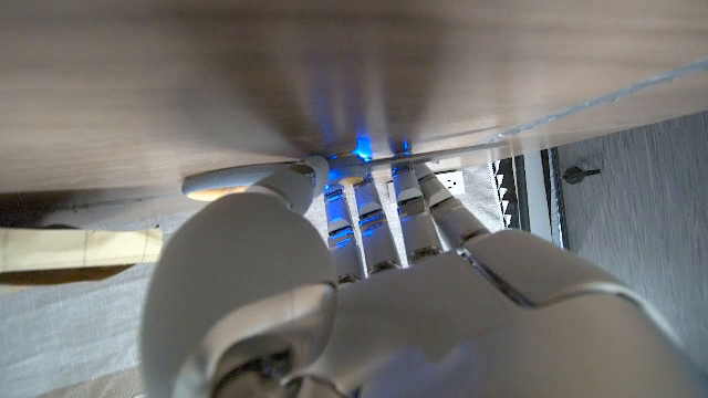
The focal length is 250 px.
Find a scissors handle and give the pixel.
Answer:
(227, 185)

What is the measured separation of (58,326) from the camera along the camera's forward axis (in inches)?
16.32

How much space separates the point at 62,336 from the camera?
41.5 centimetres
